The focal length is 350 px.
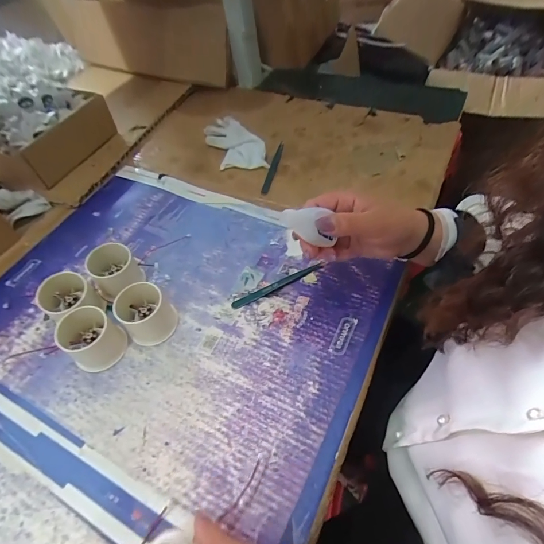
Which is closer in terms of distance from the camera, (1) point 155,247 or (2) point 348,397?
(2) point 348,397

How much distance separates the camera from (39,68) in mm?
777

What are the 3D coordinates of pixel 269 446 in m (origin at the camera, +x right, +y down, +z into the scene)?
(-0.002, 0.160, 0.317)

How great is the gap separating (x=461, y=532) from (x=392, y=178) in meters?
0.423

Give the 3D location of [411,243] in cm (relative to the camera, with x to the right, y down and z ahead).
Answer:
(14.0, -2.9, 34.7)

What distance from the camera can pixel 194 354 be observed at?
37.7 cm

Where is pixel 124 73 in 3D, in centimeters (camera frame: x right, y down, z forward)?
(-35.0, -47.2, 82.0)

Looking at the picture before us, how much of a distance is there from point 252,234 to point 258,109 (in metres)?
0.345

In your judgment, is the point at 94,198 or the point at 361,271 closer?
the point at 361,271

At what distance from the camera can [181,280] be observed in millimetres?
436

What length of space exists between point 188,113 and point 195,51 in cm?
14.5

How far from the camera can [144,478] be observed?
0.311 m

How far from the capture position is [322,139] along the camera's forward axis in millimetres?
583

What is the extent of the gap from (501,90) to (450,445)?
1.174m

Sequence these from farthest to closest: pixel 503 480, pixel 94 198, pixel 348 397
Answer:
pixel 94 198, pixel 348 397, pixel 503 480

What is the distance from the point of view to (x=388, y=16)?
1.232 m

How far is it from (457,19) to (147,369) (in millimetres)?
2037

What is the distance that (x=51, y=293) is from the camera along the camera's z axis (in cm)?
39.4

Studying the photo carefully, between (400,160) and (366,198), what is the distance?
9.72 inches

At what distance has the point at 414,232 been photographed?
0.332 metres

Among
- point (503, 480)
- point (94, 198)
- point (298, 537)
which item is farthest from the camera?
point (94, 198)

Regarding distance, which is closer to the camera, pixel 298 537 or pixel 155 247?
pixel 298 537

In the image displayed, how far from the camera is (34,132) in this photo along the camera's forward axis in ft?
1.707
